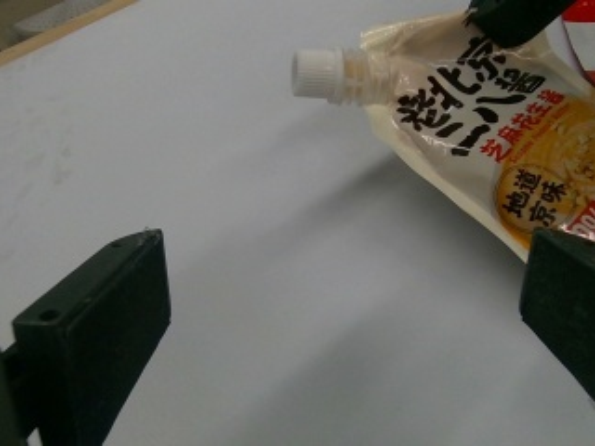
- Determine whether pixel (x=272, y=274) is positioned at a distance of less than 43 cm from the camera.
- yes
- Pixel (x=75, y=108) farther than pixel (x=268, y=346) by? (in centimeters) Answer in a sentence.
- It's 12.3 cm deeper.
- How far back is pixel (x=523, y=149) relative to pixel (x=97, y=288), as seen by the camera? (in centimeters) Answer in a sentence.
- Depth difference is 8.0 cm.
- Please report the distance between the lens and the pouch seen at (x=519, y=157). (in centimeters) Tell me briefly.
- Around 14.8 cm.
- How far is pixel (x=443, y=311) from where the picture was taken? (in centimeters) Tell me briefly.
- 15.0 cm from the camera.
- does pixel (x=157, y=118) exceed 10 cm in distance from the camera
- yes
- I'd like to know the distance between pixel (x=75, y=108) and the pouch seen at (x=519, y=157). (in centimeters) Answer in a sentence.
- That's roughly 27.5 cm.
